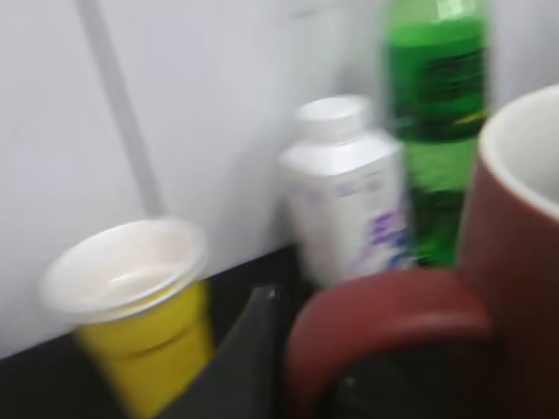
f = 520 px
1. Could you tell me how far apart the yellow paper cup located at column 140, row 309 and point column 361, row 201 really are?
0.13m
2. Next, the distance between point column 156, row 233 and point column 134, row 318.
0.06m
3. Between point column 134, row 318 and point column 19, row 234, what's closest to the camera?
Point column 134, row 318
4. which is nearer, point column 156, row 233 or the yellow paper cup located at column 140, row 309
The yellow paper cup located at column 140, row 309
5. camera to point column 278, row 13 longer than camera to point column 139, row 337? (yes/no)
Yes
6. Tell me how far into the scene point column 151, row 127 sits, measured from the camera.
0.32m
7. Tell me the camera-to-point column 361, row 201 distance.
0.30m
